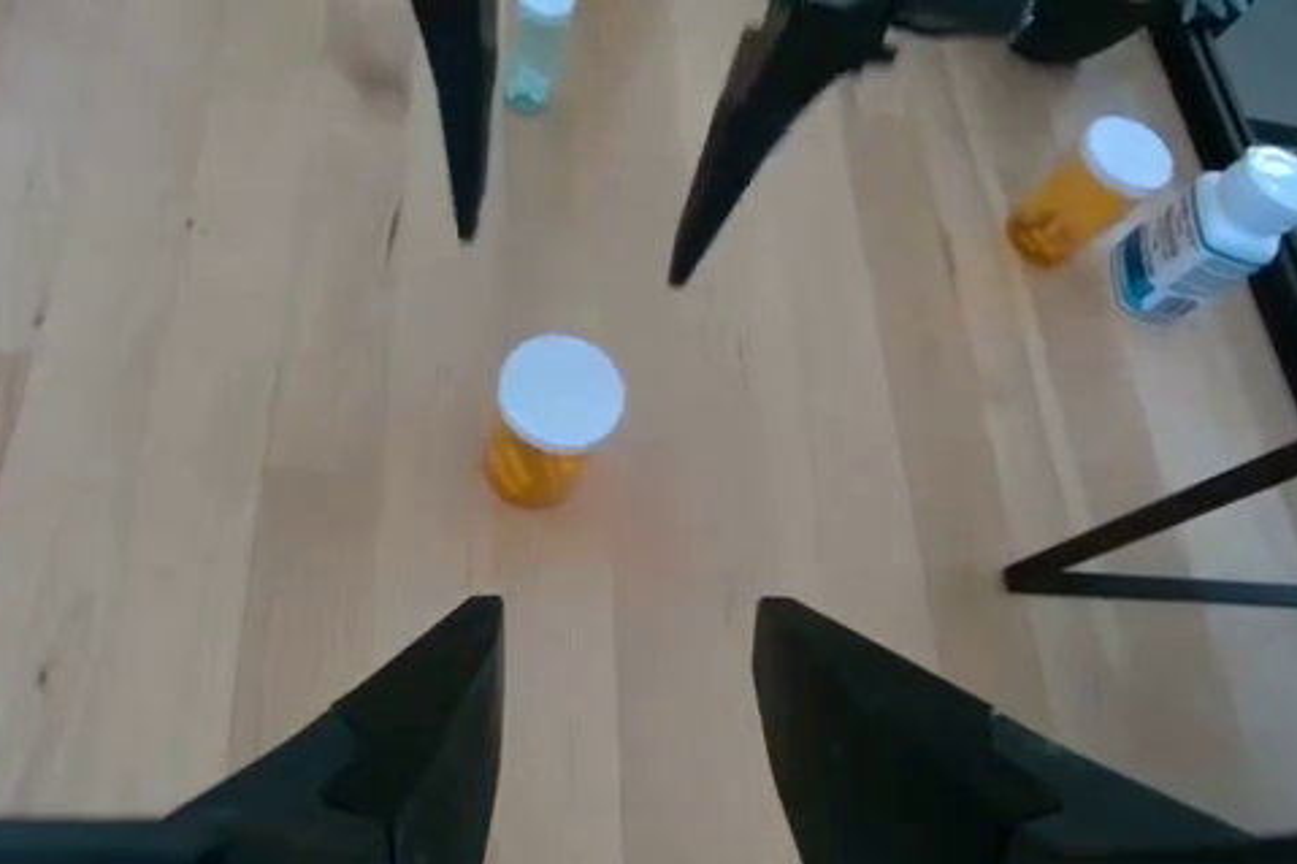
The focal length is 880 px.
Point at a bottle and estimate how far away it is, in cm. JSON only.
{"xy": [1203, 245], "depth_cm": 42.4}
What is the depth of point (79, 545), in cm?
32.3
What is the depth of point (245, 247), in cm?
38.7
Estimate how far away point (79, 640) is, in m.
0.310
